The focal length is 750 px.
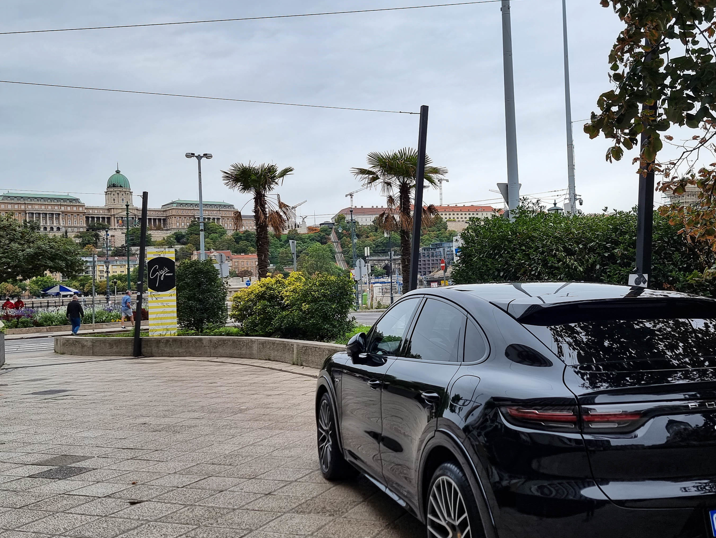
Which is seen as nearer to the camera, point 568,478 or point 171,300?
point 568,478

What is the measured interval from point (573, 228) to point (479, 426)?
7.43 meters

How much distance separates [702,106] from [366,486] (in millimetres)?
3594

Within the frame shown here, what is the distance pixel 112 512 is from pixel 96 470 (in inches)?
62.1

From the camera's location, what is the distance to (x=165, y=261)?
855 inches

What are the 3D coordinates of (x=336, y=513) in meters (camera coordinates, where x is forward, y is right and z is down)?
(5.09, -0.14, 1.63)

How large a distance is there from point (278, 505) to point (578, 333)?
2894 millimetres

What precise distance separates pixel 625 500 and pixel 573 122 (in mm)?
34126

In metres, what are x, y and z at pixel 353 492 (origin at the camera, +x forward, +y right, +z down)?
(5.62, -0.03, 1.64)

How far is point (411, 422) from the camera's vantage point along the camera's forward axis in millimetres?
3973

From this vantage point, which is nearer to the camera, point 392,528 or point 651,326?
point 651,326

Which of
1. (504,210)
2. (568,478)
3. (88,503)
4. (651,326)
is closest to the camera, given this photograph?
(568,478)

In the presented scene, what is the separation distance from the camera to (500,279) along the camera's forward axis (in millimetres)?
10607

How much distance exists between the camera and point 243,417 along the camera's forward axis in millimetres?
9544

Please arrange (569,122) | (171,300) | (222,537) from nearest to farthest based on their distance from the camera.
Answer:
1. (222,537)
2. (171,300)
3. (569,122)

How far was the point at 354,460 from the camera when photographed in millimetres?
5226

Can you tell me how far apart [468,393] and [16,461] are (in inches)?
224

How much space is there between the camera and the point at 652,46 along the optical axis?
4.40 m

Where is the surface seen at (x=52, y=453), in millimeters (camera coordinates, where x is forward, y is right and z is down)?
(7840, -3029, 1832)

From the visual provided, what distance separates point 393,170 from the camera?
81.5ft

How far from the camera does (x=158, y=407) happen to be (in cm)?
1097

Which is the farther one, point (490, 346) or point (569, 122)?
point (569, 122)

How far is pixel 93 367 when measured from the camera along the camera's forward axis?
19396 mm
